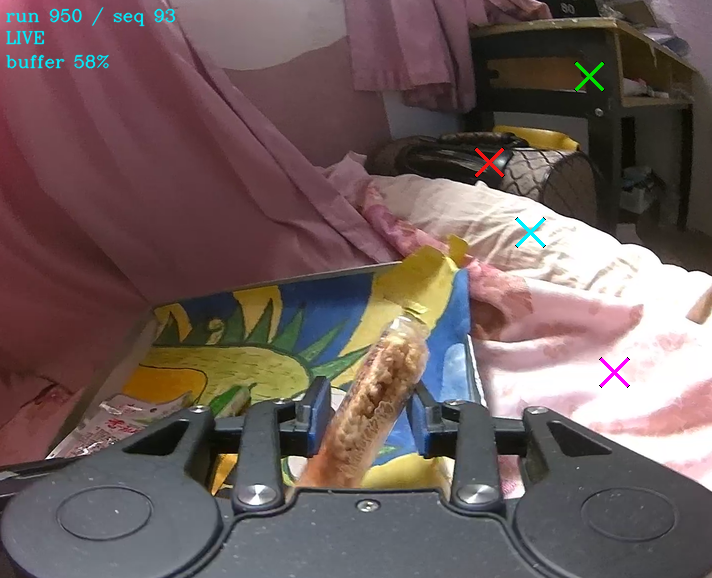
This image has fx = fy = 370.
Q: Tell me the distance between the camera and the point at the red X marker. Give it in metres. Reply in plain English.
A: The camera is 0.448 meters from the point at the red X marker.
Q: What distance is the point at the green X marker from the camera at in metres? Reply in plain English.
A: The camera is 0.456 meters from the point at the green X marker.
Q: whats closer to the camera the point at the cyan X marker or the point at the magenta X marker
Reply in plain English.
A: The point at the magenta X marker is in front.
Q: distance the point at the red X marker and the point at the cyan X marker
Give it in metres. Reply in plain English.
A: Estimated: 0.185 meters.
